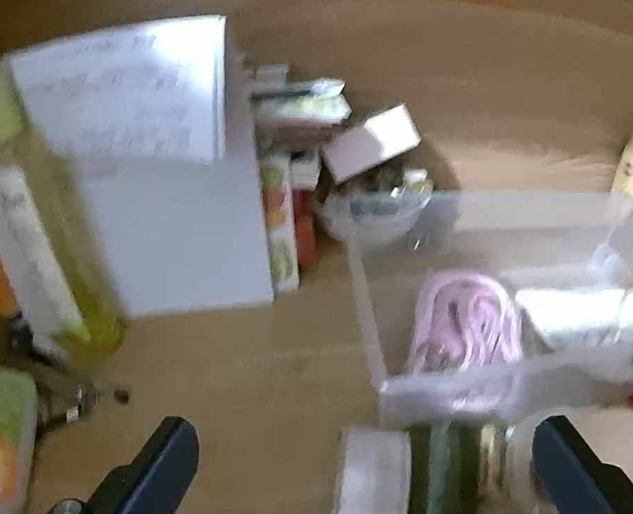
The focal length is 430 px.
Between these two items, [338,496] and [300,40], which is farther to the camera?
[300,40]

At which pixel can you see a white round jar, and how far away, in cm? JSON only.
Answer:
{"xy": [371, 496], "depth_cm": 15.2}

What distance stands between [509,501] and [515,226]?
21.8 cm

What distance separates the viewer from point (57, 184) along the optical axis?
0.246 meters

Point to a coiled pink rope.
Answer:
[465,319]

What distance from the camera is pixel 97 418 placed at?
0.819ft

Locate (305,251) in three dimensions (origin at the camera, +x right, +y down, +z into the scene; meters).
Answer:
(-0.008, -0.005, 0.328)

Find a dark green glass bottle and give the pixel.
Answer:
(444, 493)

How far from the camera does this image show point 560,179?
42.9cm

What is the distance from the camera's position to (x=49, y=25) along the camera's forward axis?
0.279 meters

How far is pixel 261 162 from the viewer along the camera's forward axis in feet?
0.920

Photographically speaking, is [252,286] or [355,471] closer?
[355,471]

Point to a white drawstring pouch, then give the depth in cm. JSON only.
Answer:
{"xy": [583, 319], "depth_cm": 24.0}

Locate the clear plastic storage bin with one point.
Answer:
(548, 388)

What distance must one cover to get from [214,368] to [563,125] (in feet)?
1.346

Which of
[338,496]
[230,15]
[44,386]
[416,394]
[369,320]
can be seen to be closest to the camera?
[338,496]

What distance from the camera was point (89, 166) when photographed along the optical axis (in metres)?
0.250

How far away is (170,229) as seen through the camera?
0.929 ft

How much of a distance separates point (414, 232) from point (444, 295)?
0.062 meters

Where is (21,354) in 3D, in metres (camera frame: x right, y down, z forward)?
(-0.240, 0.068, 0.280)

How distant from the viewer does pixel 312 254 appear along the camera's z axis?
0.333 meters

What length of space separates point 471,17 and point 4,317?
0.464m
